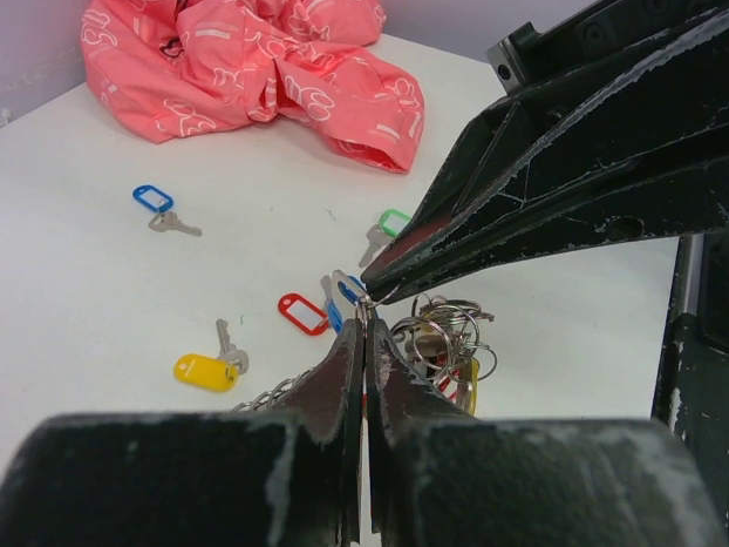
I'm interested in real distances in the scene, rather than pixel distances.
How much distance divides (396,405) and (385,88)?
52.3 cm

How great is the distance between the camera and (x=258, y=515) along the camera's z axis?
0.098 feet

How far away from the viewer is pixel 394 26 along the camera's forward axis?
2.338ft

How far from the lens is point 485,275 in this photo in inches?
15.88

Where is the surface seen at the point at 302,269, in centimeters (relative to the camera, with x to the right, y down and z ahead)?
(-5.4, -0.4, 40.1)

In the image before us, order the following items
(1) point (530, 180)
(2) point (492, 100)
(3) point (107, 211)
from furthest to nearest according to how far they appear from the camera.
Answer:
(2) point (492, 100) > (3) point (107, 211) > (1) point (530, 180)

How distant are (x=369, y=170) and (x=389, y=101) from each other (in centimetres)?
10.3

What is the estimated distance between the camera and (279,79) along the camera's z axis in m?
0.493

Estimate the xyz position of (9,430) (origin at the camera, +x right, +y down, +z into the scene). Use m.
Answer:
(-0.239, 0.105, 0.311)

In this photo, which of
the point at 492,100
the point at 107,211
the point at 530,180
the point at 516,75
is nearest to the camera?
the point at 530,180

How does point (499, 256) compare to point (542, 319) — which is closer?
point (499, 256)

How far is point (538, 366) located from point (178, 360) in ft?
0.895

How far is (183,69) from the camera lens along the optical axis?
1.748ft

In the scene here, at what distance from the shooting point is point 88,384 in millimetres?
331

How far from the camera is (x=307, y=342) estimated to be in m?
0.358

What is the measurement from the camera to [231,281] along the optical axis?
39.2cm

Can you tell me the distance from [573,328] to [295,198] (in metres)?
0.280

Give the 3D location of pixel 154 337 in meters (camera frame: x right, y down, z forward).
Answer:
(-0.163, 0.049, 0.357)

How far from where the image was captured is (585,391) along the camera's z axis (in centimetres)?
33.9

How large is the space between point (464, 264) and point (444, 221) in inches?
0.78

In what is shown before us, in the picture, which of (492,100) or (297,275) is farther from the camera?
(492,100)

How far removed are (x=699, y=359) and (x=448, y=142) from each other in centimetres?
32.1

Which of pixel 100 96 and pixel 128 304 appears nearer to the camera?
pixel 128 304
